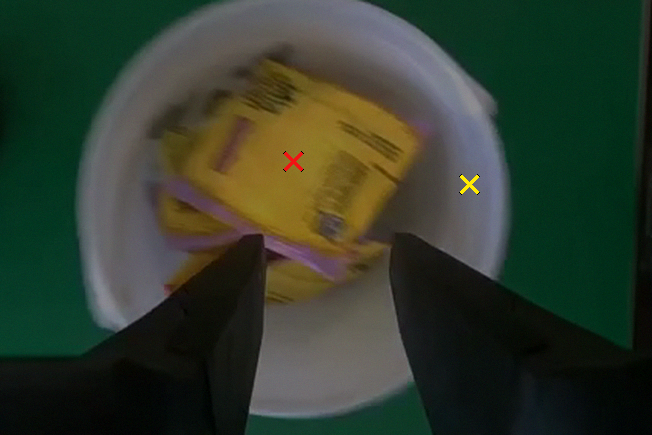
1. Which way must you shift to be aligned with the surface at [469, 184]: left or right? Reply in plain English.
I'd say right.
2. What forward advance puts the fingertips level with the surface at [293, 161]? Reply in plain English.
9.0 cm ahead.
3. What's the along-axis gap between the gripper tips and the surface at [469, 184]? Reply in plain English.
About 8.0 cm along the axis.
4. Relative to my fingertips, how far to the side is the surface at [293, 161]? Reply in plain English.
0.9 cm to the left.
